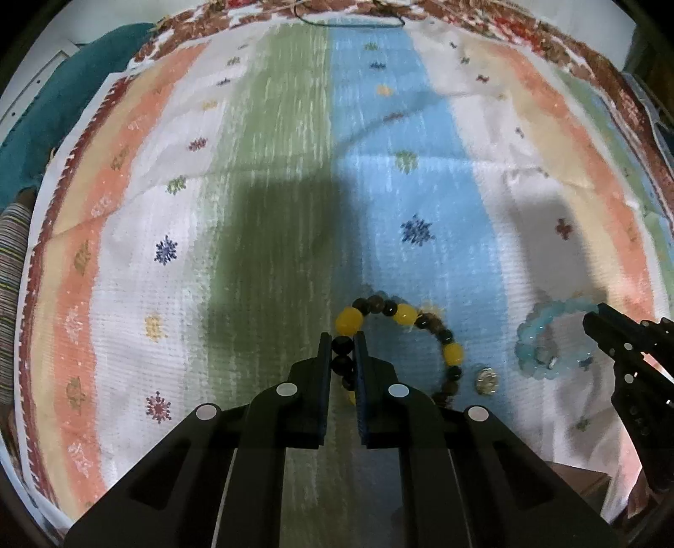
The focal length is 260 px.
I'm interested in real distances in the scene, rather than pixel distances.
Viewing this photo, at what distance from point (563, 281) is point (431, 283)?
122 mm

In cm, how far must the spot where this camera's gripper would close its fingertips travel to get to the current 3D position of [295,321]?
3.5

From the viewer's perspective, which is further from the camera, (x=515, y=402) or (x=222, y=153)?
(x=222, y=153)

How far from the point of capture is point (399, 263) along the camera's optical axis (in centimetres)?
16.2

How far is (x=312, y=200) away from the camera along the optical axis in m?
0.176

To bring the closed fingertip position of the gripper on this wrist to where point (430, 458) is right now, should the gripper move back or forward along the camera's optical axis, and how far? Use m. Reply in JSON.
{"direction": "back", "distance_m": 0.082}

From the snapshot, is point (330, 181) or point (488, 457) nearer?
point (488, 457)

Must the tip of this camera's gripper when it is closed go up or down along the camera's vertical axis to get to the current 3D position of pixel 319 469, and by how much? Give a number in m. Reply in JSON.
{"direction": "down", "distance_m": 0.077}

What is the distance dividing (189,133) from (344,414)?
0.283 meters

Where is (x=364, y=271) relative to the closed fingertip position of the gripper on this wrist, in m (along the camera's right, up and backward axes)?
(0.014, 0.039, -0.030)

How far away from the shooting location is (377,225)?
0.558ft

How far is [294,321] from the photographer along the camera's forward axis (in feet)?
0.495

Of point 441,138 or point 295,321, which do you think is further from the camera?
point 441,138

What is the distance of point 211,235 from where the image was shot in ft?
0.546

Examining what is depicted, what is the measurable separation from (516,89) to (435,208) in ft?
0.963

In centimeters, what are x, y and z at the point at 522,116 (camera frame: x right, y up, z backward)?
(21.7, 19.4, -20.7)

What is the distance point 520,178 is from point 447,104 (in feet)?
0.345

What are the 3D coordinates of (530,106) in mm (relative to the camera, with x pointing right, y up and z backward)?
(253, 230, -219)

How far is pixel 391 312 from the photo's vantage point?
14.4cm

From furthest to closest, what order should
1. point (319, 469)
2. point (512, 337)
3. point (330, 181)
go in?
point (330, 181) → point (512, 337) → point (319, 469)

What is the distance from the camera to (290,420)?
6.9cm

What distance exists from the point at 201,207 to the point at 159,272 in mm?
59

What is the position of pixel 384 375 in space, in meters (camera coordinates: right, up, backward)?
(0.016, -0.035, -0.089)

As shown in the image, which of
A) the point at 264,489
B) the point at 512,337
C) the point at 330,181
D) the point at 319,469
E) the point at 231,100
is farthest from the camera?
the point at 231,100

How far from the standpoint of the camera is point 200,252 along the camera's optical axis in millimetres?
163

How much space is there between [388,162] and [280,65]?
8.32 inches

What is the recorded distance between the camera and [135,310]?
149 millimetres
